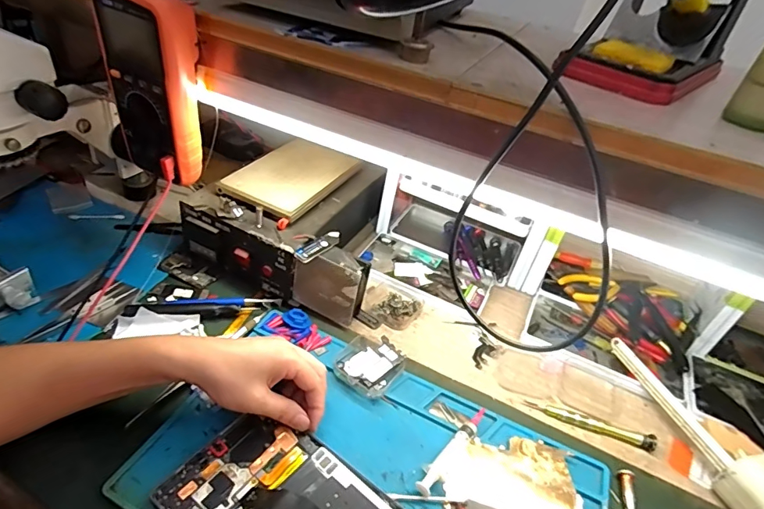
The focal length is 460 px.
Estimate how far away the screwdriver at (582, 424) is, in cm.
47.2
